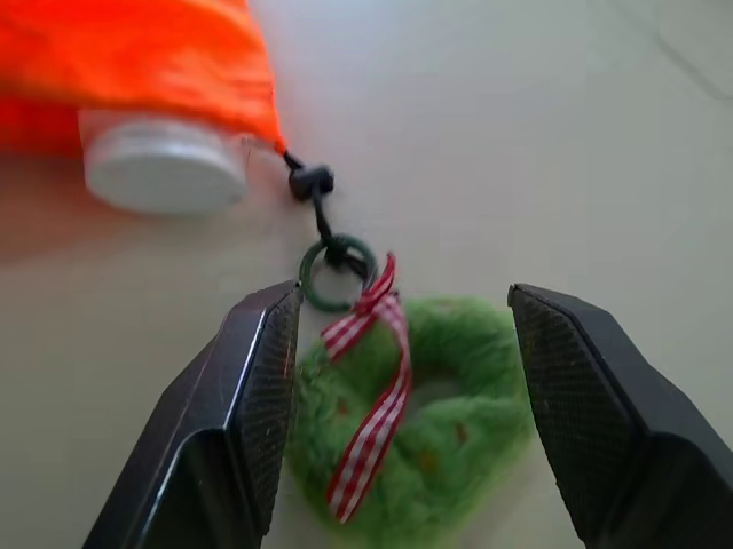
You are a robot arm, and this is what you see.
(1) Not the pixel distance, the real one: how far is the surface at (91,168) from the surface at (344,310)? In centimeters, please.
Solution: Straight line: 7.6 cm.
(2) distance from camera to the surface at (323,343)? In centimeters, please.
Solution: The camera is 12.0 cm from the surface at (323,343).
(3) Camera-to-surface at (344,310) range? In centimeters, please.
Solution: I'd say 13.5 cm.
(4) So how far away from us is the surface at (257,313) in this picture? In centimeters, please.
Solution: 7.9 cm.
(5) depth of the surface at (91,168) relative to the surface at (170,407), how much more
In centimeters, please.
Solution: 5.2 cm farther.
